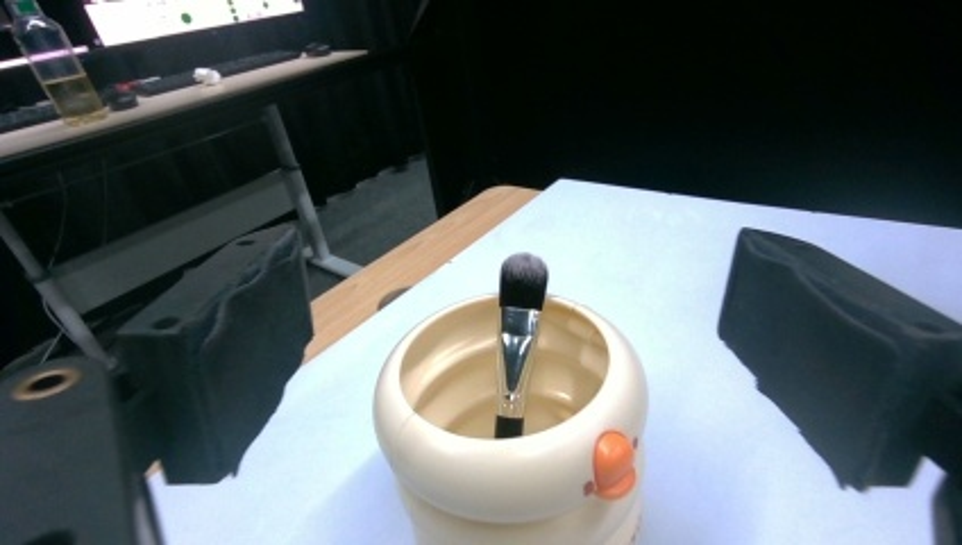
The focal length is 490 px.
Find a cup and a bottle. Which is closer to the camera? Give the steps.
Cup: at (511, 466), depth ≈ 14.9 cm
Bottle: at (51, 69), depth ≈ 92.3 cm
Depths: 14.9 < 92.3
Closer to the camera: cup
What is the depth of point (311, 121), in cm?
225.0
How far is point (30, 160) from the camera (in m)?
0.80
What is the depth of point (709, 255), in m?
0.40
